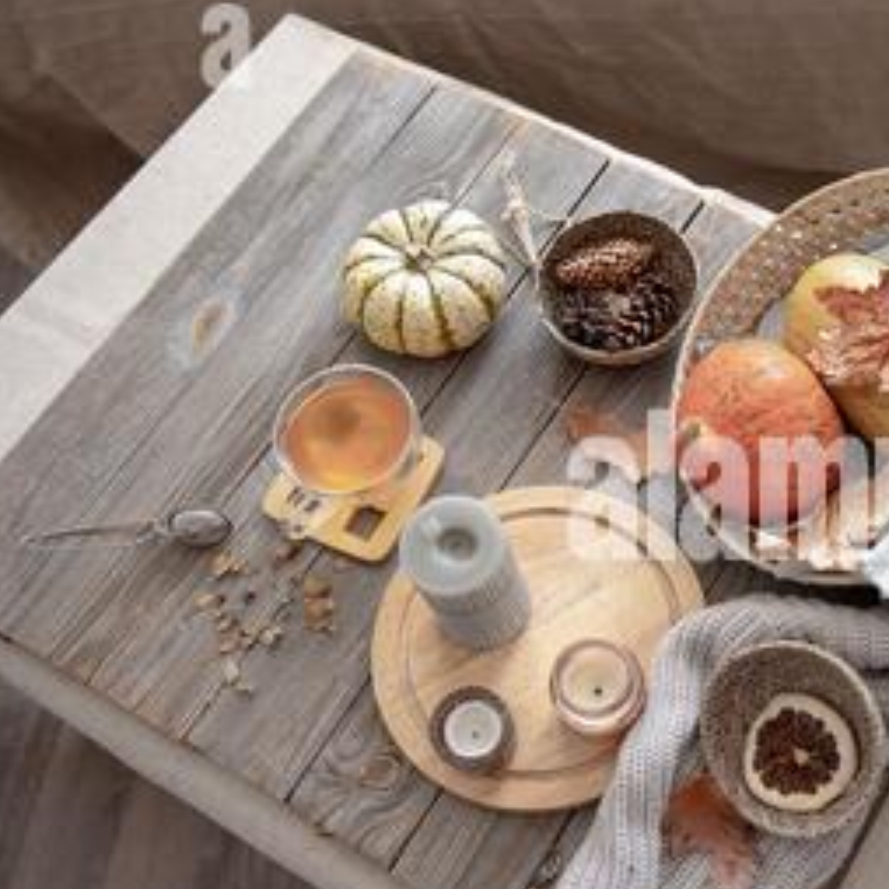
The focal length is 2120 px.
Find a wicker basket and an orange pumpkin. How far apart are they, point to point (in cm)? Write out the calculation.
Wicker basket: pixel (855, 229), depth ≈ 155.7 cm
Orange pumpkin: pixel (757, 432), depth ≈ 143.9 cm
Gap across the image ≈ 17.2 cm
Depth gap = 155.7 - 143.9 = 11.8 cm
Straight-line distance = √(gap across the image² + depth gap²) = √(17.2² + 11.8²) = 20.9 cm
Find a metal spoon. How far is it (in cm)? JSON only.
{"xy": [141, 533], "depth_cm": 151.6}
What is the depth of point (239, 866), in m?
1.876
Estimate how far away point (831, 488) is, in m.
1.476
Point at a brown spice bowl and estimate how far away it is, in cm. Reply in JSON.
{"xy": [754, 694], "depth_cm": 142.8}
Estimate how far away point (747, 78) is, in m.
1.935
